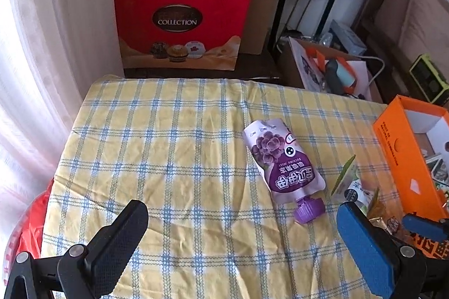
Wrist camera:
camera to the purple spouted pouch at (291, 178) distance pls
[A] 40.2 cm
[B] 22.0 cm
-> B
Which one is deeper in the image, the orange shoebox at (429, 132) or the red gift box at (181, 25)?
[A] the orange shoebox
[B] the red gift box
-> B
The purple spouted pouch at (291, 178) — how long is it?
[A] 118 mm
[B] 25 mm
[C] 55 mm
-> A
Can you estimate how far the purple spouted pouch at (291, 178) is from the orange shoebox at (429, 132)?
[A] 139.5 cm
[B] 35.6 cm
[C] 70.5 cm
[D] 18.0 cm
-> B
